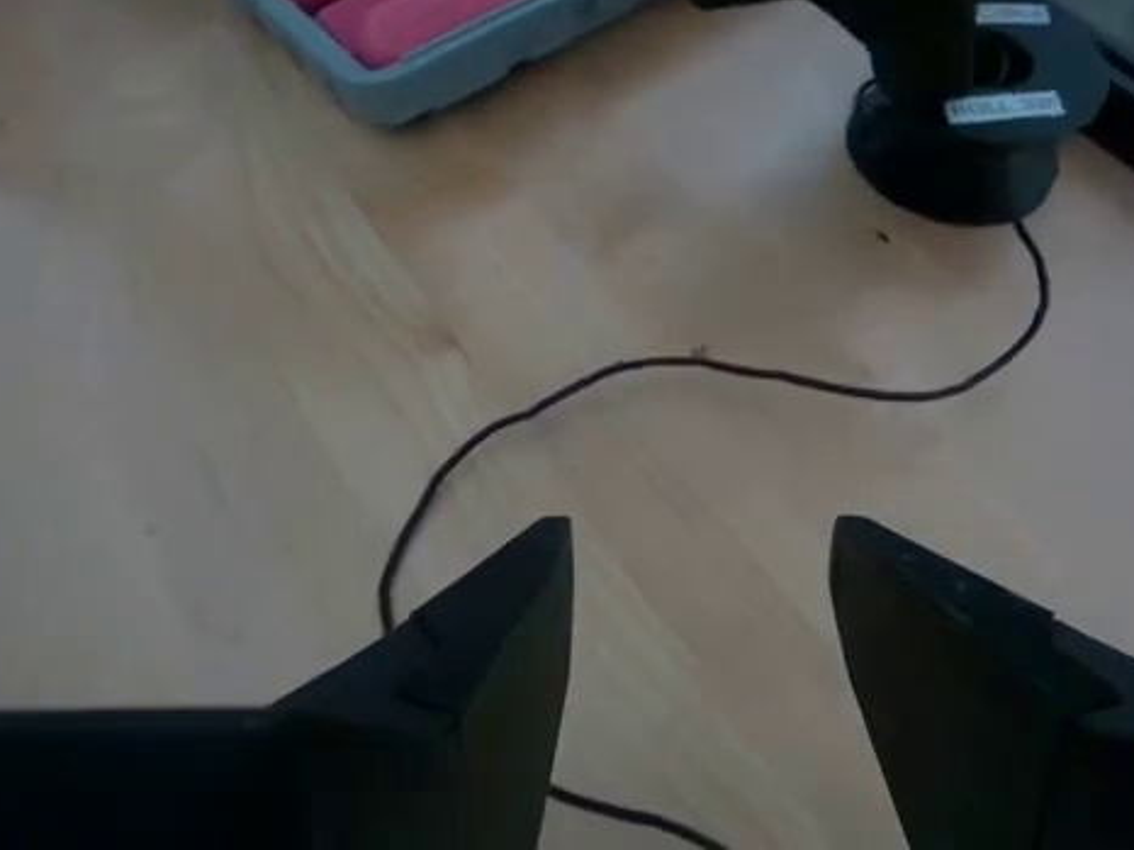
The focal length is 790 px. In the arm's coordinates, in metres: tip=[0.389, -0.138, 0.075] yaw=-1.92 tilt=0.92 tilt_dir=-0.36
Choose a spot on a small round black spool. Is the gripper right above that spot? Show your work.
Small round black spool: pixel (967, 176)
Going straight down, the gripper lands at: (670, 684)
Offset right in the image ≈ 0.090 m
Offset up in the image ≈ 0.144 m
Image right, in the arm's axes = (cos(yaw), sin(yaw)) = (cos(-1.92), sin(-1.92)) = (-0.342, -0.940)
Image up, in the arm's axes = (-sin(yaw), cos(yaw)) = (0.940, -0.342)
Move = offset right × image right + offset up × image up = 0.090 × (-0.342, -0.940) + 0.144 × (0.940, -0.342) = (0.105, -0.134) m
Target = tip + move = (0.389, -0.138) + (0.105, -0.134) = (0.494, -0.272) m
Distance to move = √(0.105² + (-0.134)²) = 0.170 m
Lined up (within 0.02 m)? 0.170 ≥ 0.02, so no
